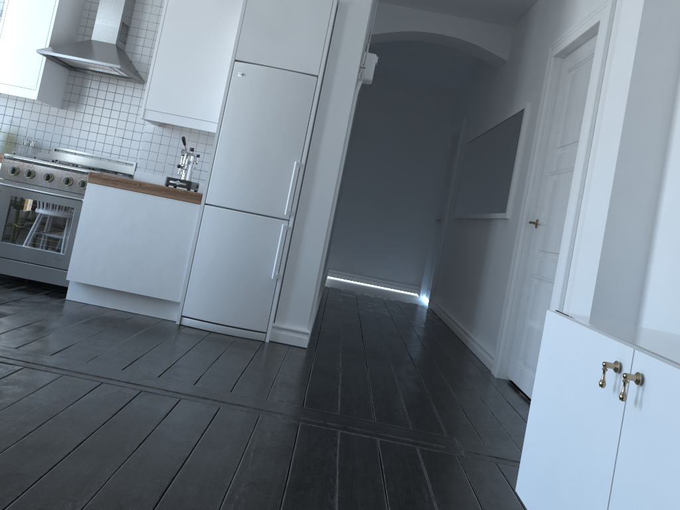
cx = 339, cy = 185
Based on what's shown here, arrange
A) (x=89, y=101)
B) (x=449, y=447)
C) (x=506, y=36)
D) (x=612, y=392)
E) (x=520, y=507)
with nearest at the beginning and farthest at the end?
(x=612, y=392), (x=520, y=507), (x=449, y=447), (x=89, y=101), (x=506, y=36)

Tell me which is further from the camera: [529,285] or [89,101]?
[89,101]

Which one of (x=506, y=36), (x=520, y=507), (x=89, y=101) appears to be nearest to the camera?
(x=520, y=507)

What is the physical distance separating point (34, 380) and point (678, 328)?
254cm

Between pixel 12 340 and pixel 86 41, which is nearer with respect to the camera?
pixel 12 340

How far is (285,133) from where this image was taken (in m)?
3.92

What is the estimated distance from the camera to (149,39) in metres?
4.84

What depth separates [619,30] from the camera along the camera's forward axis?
2.73 m

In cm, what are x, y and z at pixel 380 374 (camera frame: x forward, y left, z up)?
(361, -25, -117)

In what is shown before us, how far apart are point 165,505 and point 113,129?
3672 mm

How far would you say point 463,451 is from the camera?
2554 millimetres

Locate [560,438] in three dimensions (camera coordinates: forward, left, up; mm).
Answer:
(1691, -637, -733)

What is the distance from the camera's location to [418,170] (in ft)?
28.9

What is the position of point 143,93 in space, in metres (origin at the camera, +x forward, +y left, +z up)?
(4.81, 1.62, 0.76)

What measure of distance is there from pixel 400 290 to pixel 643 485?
24.6 feet

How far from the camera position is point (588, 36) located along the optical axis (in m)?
3.76

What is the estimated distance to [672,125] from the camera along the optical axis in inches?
98.1

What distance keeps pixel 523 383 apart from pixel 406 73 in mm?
5409

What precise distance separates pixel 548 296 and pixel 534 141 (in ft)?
4.00

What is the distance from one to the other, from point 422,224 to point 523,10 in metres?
4.04

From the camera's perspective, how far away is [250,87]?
3935 mm

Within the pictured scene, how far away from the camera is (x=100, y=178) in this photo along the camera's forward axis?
393 centimetres

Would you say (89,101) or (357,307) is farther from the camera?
(357,307)
